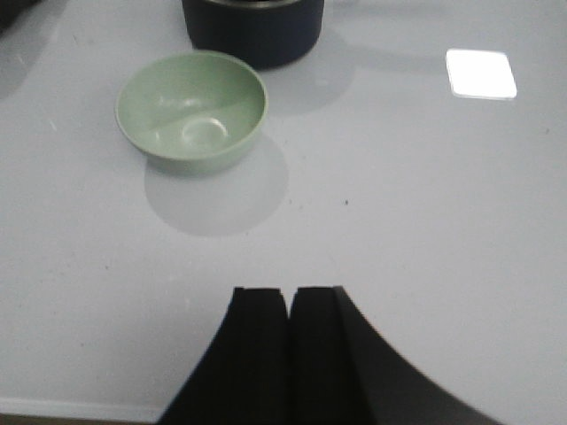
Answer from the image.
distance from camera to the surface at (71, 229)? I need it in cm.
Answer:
38.5 centimetres
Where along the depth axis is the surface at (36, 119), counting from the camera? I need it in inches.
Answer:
17.6 inches
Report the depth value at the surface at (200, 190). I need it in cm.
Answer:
41.2 centimetres
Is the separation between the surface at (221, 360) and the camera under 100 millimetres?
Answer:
Yes
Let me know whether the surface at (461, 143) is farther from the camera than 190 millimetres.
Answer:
Yes
